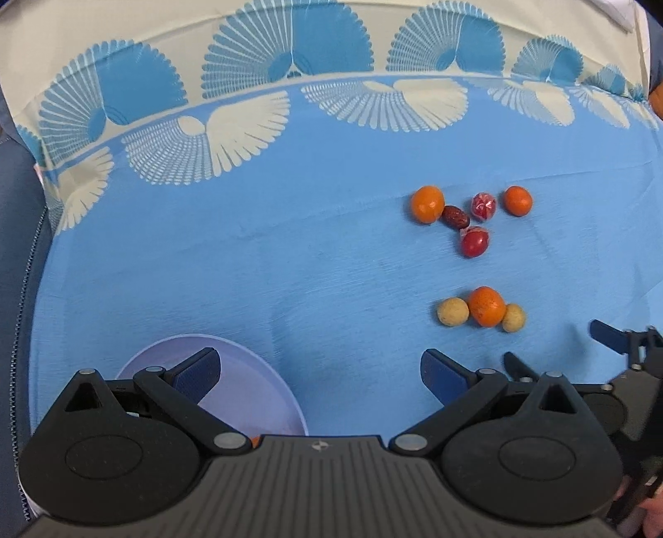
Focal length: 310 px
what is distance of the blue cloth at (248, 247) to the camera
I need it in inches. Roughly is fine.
13 in.
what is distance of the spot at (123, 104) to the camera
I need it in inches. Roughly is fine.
14 in.
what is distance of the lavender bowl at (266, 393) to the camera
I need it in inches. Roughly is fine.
9 in.
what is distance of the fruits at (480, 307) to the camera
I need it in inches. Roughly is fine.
10 in.
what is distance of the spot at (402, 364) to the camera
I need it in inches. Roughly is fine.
10 in.
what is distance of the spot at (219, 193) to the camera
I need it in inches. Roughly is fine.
14 in.
